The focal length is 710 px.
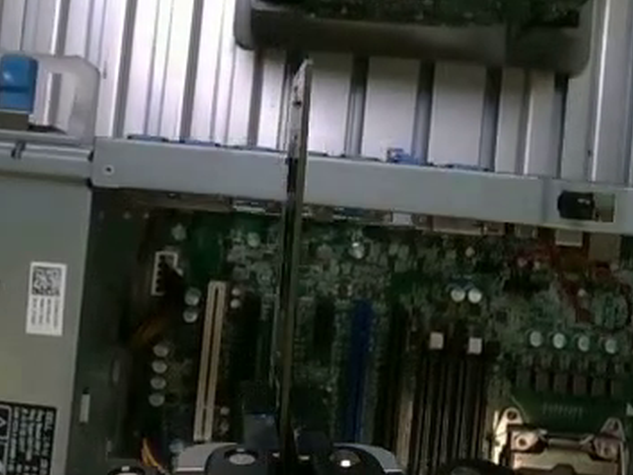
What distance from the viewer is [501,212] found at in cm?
25.3

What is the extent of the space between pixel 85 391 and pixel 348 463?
177 millimetres

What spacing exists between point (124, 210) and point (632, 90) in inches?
12.11

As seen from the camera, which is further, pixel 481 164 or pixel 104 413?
pixel 481 164

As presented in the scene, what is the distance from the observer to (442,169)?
252mm

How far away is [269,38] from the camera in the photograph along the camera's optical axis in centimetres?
40.6

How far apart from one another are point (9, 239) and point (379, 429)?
9.43 inches

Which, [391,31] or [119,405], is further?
[391,31]

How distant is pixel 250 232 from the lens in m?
0.395

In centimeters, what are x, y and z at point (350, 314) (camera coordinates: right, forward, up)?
(1.8, 40.1, -4.2)

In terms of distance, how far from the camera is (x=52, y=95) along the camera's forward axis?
25.9cm

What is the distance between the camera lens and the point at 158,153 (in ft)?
0.785

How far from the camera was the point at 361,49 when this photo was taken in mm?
415

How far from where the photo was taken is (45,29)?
396 millimetres

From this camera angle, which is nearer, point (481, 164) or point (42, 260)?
point (42, 260)

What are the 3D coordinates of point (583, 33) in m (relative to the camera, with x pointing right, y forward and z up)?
(0.154, 0.426, 0.119)

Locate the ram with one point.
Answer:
[294, 196]

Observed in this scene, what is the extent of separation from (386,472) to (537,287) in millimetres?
311
